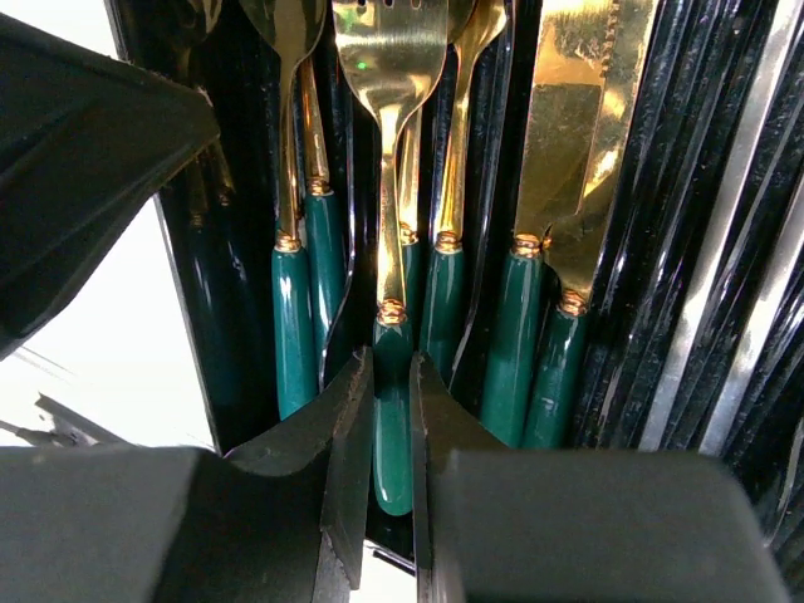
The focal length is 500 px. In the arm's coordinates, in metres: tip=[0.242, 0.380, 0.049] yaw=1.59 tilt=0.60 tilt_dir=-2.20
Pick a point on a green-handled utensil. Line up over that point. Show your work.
Green-handled utensil: pixel (573, 244)
Where the gripper would land: (393, 361)
Offset right in the image ≈ 0.042 m
Offset up in the image ≈ 0.037 m
Image right, in the arm's axes = (cos(yaw), sin(yaw)) = (cos(1.59), sin(1.59)) = (-0.019, 1.000)
Image up, in the arm's axes = (-sin(yaw), cos(yaw)) = (-1.000, -0.019)
Move = offset right * image right + offset up * image up = 0.042 * (-0.019, 1.000) + 0.037 * (-1.000, -0.019) = (-0.038, 0.041) m
Target = tip + move = (0.242, 0.380) + (-0.038, 0.041) = (0.204, 0.421) m
Distance to move = sqrt((-0.038)^2 + 0.041^2) = 0.056 m
Lined up to begin with (within 0.02 m)? 0.056 >= 0.02, so no
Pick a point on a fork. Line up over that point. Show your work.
Fork: pixel (390, 40)
Where the gripper would land: (393, 361)
Offset right in the image ≈ -0.006 m
Offset up in the image ≈ 0.086 m
Image right, in the arm's axes = (cos(yaw), sin(yaw)) = (cos(1.59), sin(1.59)) = (-0.019, 1.000)
Image up, in the arm's axes = (-sin(yaw), cos(yaw)) = (-1.000, -0.019)
Move = offset right * image right + offset up * image up = -0.006 * (-0.019, 1.000) + 0.086 * (-1.000, -0.019) = (-0.086, -0.008) m
Target = tip + move = (0.242, 0.380) + (-0.086, -0.008) = (0.156, 0.372) m
Distance to move = sqrt((-0.086)^2 + (-0.008)^2) = 0.086 m
Lined up to begin with (within 0.02 m)? 0.086 >= 0.02, so no
